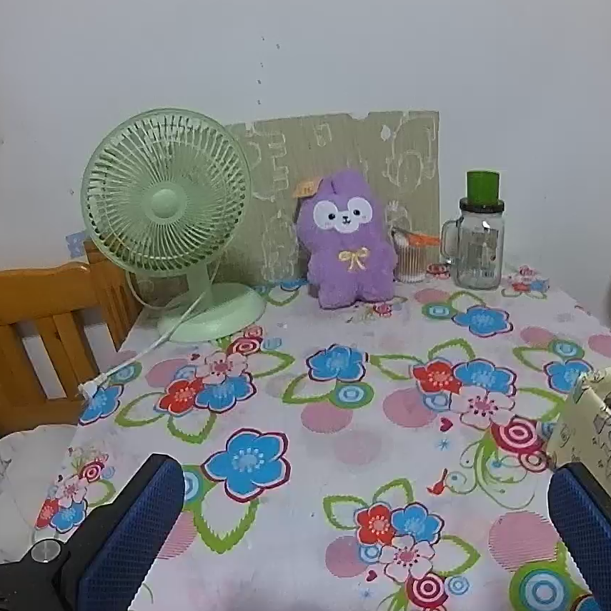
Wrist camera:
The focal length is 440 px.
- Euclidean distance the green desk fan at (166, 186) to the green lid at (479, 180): 44.6 centimeters
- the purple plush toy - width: 12.0 centimeters
